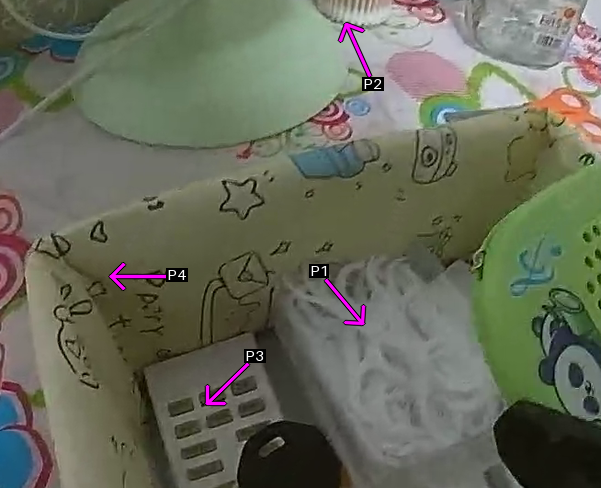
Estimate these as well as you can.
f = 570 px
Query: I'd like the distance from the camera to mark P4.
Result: 0.162 m.
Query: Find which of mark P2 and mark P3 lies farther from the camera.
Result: Mark P2.
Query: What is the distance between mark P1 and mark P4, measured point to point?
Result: 0.081 m.
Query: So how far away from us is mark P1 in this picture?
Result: 0.181 m.
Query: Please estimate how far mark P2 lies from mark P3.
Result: 0.309 m.
